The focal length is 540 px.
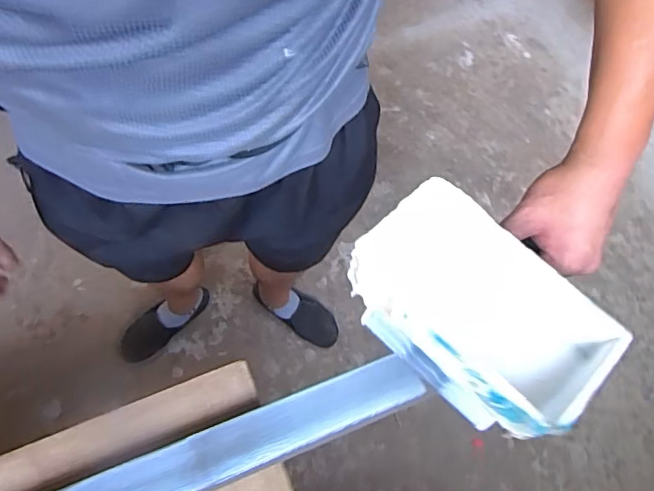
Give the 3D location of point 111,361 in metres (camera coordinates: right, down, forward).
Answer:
(-0.534, 0.288, 1.327)

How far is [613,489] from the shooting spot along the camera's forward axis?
127.3 centimetres

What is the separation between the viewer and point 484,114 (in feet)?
5.26

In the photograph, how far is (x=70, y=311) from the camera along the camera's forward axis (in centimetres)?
139.4

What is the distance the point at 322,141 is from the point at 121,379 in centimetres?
102.3

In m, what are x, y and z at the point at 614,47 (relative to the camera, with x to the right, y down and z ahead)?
(0.212, -0.146, 0.396)

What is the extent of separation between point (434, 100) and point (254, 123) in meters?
1.36

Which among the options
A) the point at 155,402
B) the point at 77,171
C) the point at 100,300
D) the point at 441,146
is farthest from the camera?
the point at 441,146

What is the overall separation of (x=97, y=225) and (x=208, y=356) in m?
0.83

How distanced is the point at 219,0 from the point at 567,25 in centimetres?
180.6

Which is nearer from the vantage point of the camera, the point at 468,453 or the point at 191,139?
the point at 191,139

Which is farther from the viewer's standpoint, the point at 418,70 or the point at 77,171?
the point at 418,70

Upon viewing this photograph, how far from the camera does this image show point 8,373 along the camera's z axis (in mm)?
1331

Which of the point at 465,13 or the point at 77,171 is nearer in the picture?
the point at 77,171

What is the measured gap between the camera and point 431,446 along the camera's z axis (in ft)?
4.21

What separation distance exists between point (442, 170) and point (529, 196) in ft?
3.60

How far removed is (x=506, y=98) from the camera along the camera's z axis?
64.02 inches

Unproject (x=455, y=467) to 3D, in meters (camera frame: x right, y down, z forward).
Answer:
(0.303, 0.524, 1.266)

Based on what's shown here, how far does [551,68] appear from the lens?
1.68 meters

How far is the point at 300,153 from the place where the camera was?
51.2 centimetres

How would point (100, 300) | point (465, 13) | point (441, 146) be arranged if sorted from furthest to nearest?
point (465, 13)
point (441, 146)
point (100, 300)

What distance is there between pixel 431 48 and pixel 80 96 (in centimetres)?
154.6

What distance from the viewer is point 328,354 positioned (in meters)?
1.35
